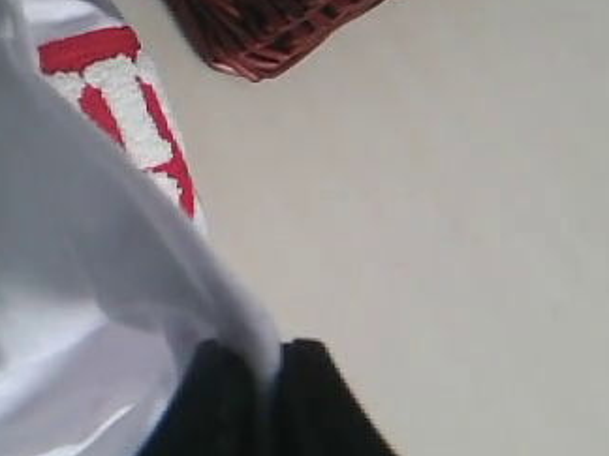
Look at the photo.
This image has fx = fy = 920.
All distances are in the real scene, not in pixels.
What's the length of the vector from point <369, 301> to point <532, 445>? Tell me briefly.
approx 108 millimeters
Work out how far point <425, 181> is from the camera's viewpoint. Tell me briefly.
Looks like 490 millimeters.
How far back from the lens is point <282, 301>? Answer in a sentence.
It's 431 millimeters away.
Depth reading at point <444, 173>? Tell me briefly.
About 498 millimeters from the camera.
